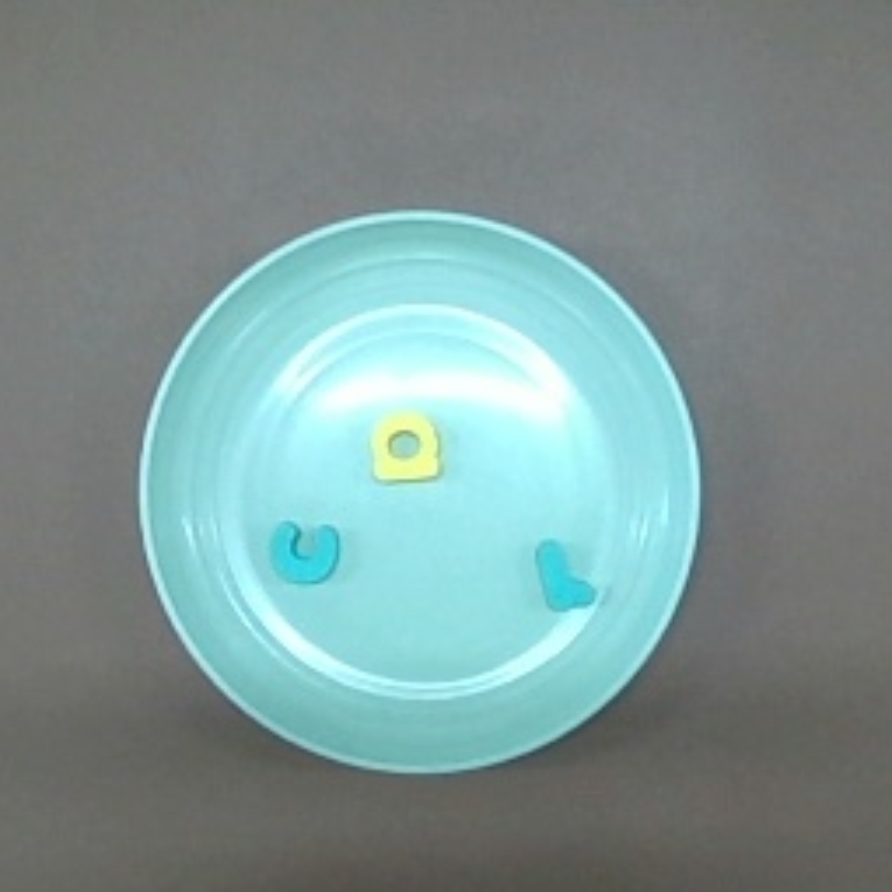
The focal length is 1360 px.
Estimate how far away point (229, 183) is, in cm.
49.6
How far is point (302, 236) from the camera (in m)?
0.497
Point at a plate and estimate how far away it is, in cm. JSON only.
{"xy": [421, 456], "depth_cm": 49.2}
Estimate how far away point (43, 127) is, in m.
0.496
